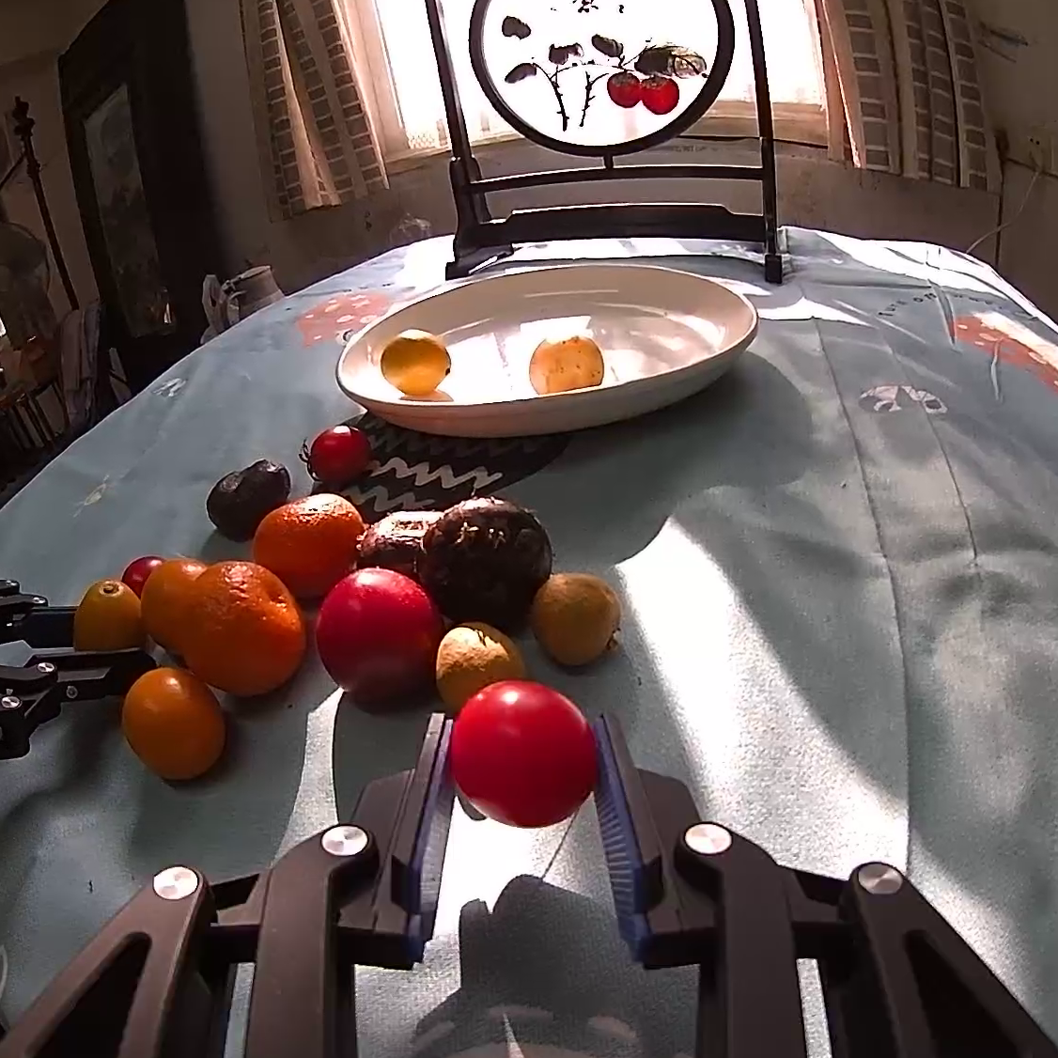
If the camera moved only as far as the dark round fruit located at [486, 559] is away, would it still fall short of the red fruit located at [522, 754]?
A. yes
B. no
B.
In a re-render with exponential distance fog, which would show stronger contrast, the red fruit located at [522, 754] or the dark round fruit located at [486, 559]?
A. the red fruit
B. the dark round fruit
A.
